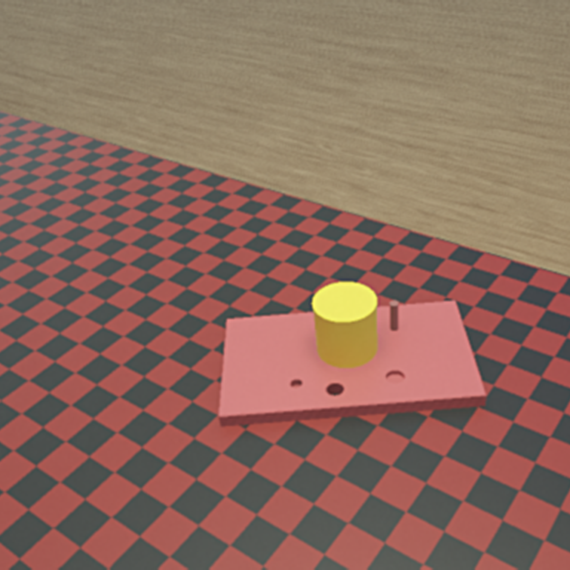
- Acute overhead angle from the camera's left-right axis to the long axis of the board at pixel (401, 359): 1 degree
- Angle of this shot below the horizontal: 36 degrees
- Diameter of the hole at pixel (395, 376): 1.2cm
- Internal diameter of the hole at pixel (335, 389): 1.1cm
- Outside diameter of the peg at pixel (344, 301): 3.9cm
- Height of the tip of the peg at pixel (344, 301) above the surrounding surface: 3.7cm
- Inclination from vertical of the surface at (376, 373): 90 degrees
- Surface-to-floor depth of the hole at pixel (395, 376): 0.4cm
